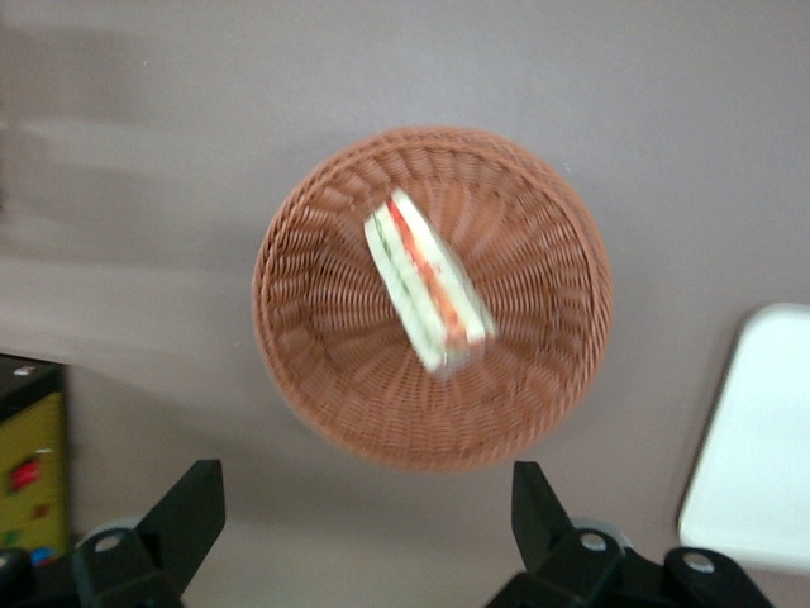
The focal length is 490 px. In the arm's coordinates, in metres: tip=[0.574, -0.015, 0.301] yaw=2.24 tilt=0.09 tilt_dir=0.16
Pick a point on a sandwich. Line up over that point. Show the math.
Sandwich: pixel (428, 281)
Where the gripper would land: (401, 318)
Offset right in the image ≈ 0.020 m
Offset up in the image ≈ 0.025 m
Image right, in the arm's axes = (cos(yaw), sin(yaw)) = (cos(2.24), sin(2.24)) = (-0.620, 0.784)
Image up, in the arm's axes = (-sin(yaw), cos(yaw)) = (-0.784, -0.620)
Move = offset right × image right + offset up × image up = 0.020 × (-0.620, 0.784) + 0.025 × (-0.784, -0.620) = (-0.032, 0.000) m
New position = tip + move = (0.574, -0.015) + (-0.032, 0.000) = (0.542, -0.015) m
Length of the move = √((-0.032)² + 0.000²) = 0.032 m
Lined up before moving (within 0.02 m)? 0.032 ≥ 0.02, so no
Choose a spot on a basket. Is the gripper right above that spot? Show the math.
Basket: pixel (305, 328)
Where the gripper would land: (401, 318)
Offset right in the image ≈ -0.092 m
Offset up in the image ≈ -0.034 m
Image right, in the arm's axes = (cos(yaw), sin(yaw)) = (cos(2.24), sin(2.24)) = (-0.620, 0.784)
Image up, in the arm's axes = (-sin(yaw), cos(yaw)) = (-0.784, -0.620)
Move = offset right × image right + offset up × image up = -0.092 × (-0.620, 0.784) + (-0.034) × (-0.784, -0.620) = (0.084, -0.051) m
New position = tip + move = (0.574, -0.015) + (0.084, -0.051) = (0.658, -0.066) m
Length of the move = √(0.084² + (-0.051)²) = 0.098 m
Lined up (within 0.02 m)? 0.098 ≥ 0.02, so no
